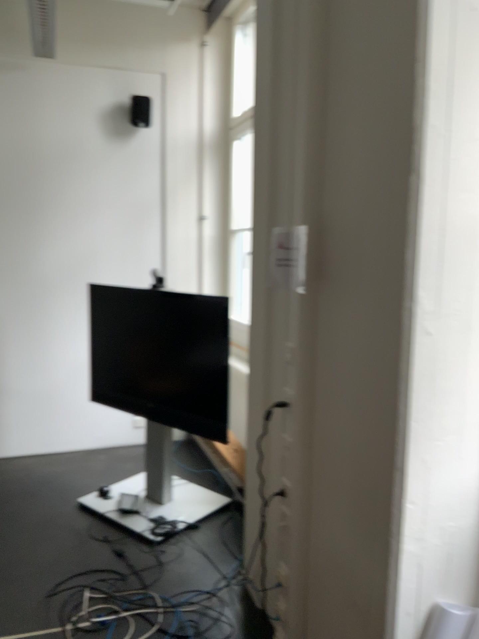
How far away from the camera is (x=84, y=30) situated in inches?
158

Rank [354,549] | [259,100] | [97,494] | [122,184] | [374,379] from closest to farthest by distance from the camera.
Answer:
[374,379] < [354,549] < [259,100] < [97,494] < [122,184]

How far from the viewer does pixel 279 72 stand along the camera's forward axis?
2.29 meters

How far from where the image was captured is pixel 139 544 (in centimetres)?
297

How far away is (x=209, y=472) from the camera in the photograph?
12.8ft

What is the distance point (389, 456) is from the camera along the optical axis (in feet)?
5.06

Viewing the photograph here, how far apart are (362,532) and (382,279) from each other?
80 cm

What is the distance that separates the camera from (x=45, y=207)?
4.11 m

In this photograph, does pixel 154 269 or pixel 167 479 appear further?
pixel 154 269

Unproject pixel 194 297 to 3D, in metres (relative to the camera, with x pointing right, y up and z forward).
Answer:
(-0.26, 0.09, 3.18)

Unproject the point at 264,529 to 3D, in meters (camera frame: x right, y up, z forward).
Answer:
(0.12, -1.00, 2.47)

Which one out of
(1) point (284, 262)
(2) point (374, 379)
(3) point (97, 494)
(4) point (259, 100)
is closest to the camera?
(2) point (374, 379)

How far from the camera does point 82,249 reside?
4234 mm

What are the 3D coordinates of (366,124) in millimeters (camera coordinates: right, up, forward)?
(395, 578, 1656)

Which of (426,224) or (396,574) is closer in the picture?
(426,224)

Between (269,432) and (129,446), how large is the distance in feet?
7.38

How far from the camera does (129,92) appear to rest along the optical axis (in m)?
4.20

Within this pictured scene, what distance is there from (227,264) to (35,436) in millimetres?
2097

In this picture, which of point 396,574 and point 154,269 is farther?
point 154,269

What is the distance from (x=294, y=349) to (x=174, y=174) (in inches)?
107

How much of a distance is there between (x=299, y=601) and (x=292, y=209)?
153 centimetres

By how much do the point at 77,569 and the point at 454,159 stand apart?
2.57 meters

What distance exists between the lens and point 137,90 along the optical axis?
4211mm
